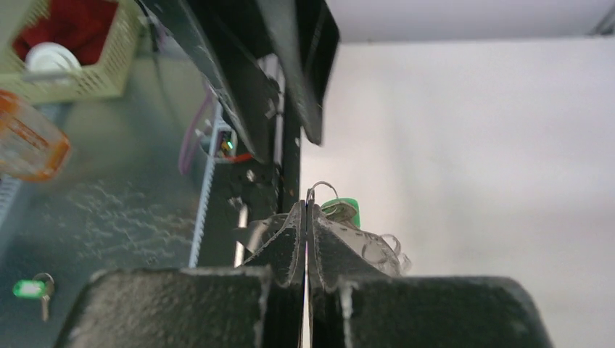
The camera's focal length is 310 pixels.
Find the distance between the basket at (65, 51) and the surface at (138, 76). Answer in inches.
5.2in
How much distance lies between the surface at (201, 95) and the surface at (6, 164), point to point in inches?
13.0in
Going by depth from the camera, is the surface at (555, 214) the nearer one relative to the basket at (65, 51)? (yes/no)
yes
Report the depth value at the surface at (310, 145). Answer in inches.
22.4in
Checking: how far is the surface at (286, 110) from my camera right now in inches?
24.0in
Depth estimate for the surface at (6, 164), please. Answer in inches.
19.1in
